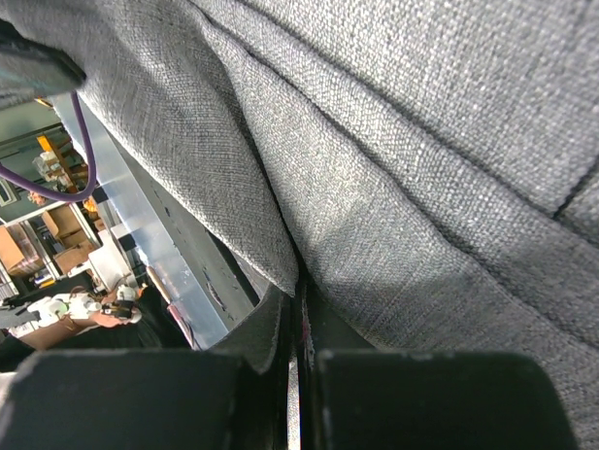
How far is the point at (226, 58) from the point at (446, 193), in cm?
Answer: Measured in 3D, the distance from the point at (226, 58) to the point at (446, 193) is 7.0 centimeters.
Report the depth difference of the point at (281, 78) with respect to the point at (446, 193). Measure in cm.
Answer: From the viewpoint, the point at (281, 78) is farther than the point at (446, 193) by approximately 2.0 centimeters.
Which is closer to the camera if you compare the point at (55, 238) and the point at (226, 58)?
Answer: Of the point at (55, 238) and the point at (226, 58), the lower depth value goes to the point at (226, 58).
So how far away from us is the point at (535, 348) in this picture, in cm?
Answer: The depth of the point at (535, 348) is 7.3 centimeters.
